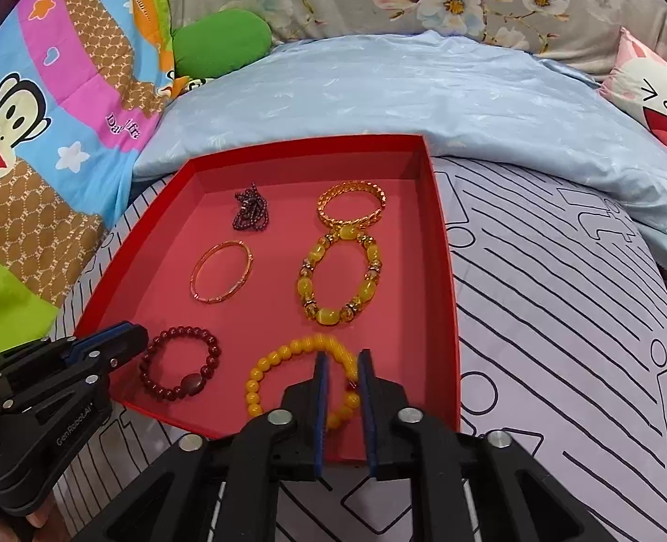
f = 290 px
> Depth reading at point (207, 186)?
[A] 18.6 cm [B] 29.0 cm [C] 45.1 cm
B
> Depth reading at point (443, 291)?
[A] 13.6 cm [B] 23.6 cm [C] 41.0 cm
A
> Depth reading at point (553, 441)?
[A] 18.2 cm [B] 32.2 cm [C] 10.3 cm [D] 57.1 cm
C
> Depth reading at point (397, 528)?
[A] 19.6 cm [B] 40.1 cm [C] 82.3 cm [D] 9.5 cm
D
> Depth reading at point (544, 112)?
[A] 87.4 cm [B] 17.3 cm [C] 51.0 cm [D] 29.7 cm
D
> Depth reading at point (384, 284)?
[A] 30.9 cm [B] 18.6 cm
B
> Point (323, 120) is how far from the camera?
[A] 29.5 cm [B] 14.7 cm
A
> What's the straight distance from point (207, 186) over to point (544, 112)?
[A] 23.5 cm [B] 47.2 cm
B
